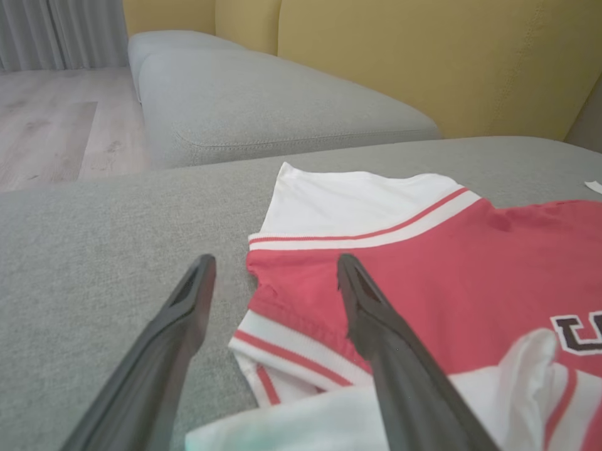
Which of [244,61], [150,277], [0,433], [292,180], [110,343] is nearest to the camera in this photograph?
[0,433]

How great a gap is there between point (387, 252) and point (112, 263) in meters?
0.157

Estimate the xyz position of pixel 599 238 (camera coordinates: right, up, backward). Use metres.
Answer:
(0.204, -0.009, -0.217)

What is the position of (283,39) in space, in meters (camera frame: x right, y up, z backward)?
(-0.077, 0.804, -1.340)

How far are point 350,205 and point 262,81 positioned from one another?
1.922 feet

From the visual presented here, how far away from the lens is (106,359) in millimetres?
117

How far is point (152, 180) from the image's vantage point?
10.56 inches

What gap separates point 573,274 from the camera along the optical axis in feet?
0.614

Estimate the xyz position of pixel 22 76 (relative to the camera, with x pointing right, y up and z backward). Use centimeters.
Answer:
(-224.8, 121.7, -225.9)

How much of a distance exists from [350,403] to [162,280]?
10.9 cm

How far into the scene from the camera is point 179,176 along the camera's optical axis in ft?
0.911

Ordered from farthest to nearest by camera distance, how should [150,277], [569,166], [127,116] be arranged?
[127,116] → [569,166] → [150,277]

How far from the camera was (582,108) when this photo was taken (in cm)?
72.2

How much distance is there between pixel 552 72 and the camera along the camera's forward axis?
0.605 m

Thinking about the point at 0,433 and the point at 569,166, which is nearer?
the point at 0,433

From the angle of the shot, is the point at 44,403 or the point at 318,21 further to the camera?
the point at 318,21

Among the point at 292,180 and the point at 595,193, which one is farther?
the point at 595,193

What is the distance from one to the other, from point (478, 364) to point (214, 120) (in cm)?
49.3

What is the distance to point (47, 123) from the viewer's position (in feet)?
4.691

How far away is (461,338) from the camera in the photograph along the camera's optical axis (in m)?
0.143

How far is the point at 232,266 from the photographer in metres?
0.170

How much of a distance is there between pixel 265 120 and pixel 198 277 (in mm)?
476

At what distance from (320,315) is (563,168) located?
1.229 feet
